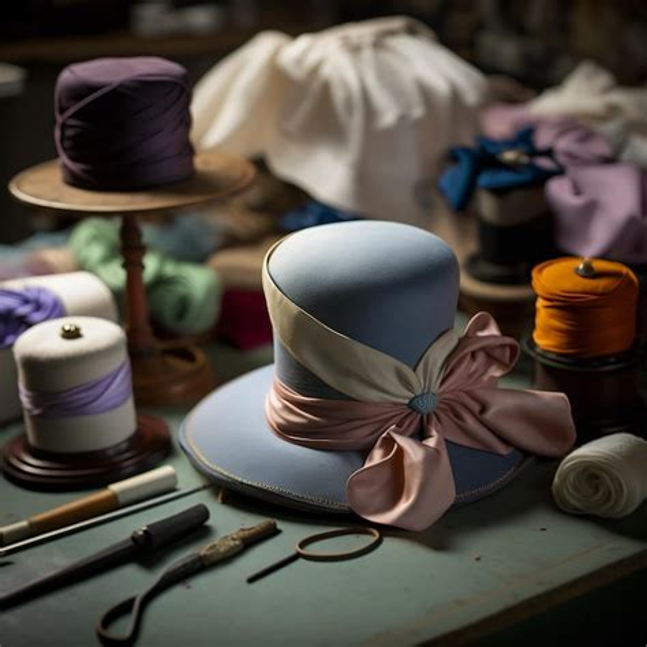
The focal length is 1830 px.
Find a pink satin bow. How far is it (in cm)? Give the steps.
Pixel: (455, 419)
Endpoints: (280, 436), (564, 397)
Apparent size = √((564 − 280)² + (436 − 397)²) = 287 px
Real size ≈ 28.3 cm
Distance from the camera = focal length × real size ÷ apparent size = 1830 × 28.3 ÷ 287 = 180.4 cm
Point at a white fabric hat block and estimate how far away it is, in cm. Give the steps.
Pixel: (70, 373)
Endpoints: (62, 318), (86, 451)
Apparent size = √((86 − 62)² + (451 − 318)²) = 135 px
Real size ≈ 13.6 cm
Distance from the camera = focal length × real size ÷ apparent size = 1830 × 13.6 ÷ 135 = 184.4 cm
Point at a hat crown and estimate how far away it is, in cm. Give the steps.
Pixel: (367, 290)
Endpoints: (285, 295), (457, 280)
Apparent size = √((457 − 285)² + (295 − 280)²) = 173 px
Real size ≈ 16.6 cm
Distance from the camera = focal length × real size ÷ apparent size = 1830 × 16.6 ÷ 173 = 175.6 cm
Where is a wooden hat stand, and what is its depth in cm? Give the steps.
Pixel: (145, 351)
Endpoints: (126, 193), (180, 403)
Apparent size = √((180 − 126)² + (403 − 193)²) = 217 px
Real size ≈ 24.2 cm
Distance from the camera = focal length × real size ÷ apparent size = 1830 × 24.2 ÷ 217 = 204.1 cm
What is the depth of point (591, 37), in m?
2.983
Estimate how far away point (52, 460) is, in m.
1.868
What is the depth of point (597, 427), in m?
1.893
